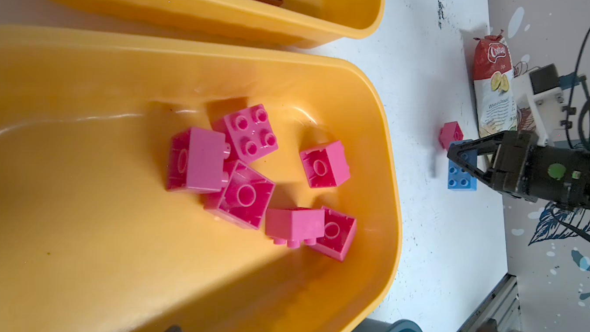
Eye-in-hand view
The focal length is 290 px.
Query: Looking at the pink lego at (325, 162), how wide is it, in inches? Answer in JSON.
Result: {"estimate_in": 1.5}
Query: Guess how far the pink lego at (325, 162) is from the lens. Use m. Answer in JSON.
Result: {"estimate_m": 0.238}
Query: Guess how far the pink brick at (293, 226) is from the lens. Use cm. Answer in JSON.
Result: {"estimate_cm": 20.0}
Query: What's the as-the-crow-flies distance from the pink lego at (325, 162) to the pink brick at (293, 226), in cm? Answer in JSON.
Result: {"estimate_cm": 6.0}
